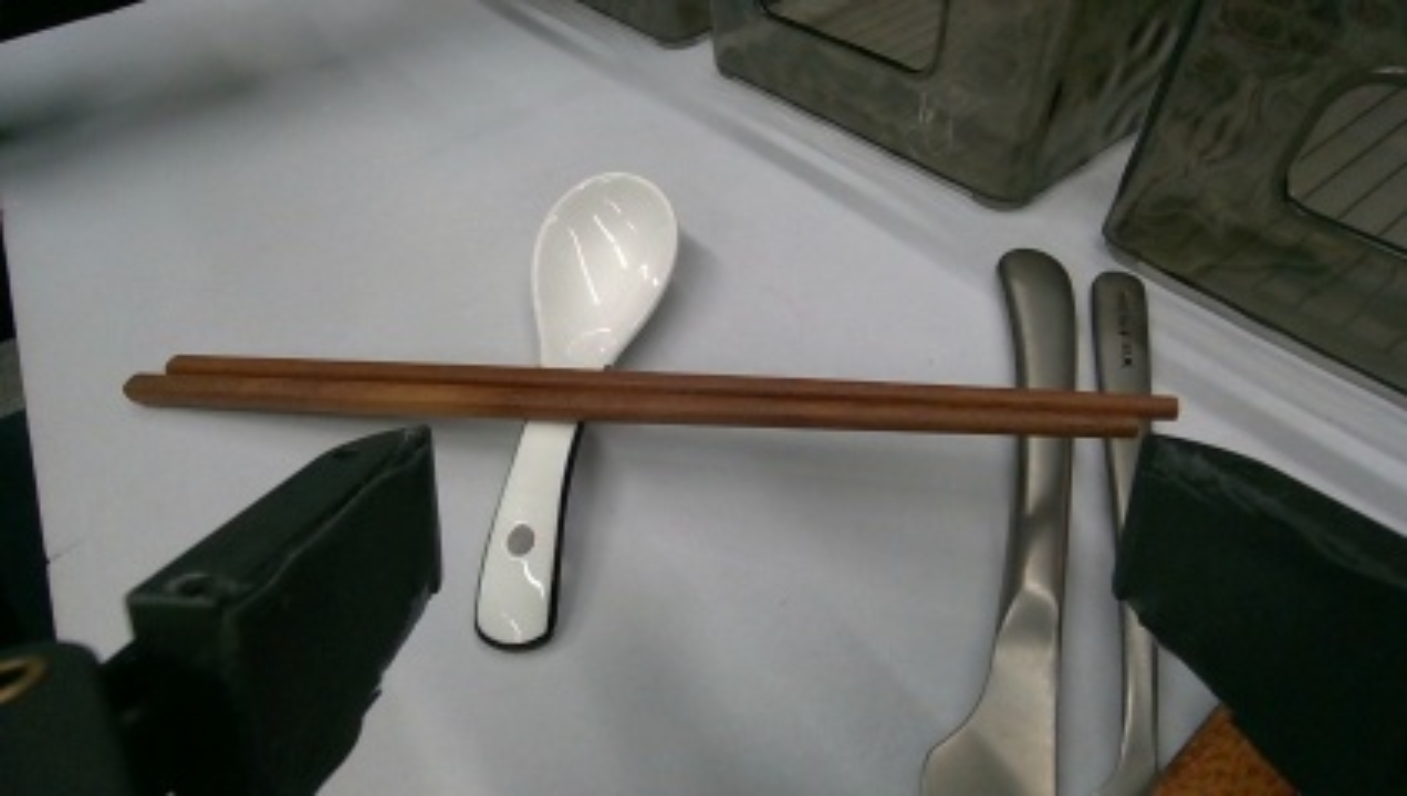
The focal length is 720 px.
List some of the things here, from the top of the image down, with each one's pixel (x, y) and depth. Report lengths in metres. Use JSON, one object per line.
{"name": "transparent gray plastic container", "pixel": [1000, 101], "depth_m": 0.198}
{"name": "transparent gray plastic container", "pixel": [1265, 177], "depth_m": 0.158}
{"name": "white ceramic spoon", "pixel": [605, 253], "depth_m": 0.203}
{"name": "silver metal utensil", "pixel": [1123, 356], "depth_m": 0.174}
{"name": "brown wooden chopstick", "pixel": [230, 393], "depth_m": 0.189}
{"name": "silver metal utensil", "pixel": [1007, 744], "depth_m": 0.122}

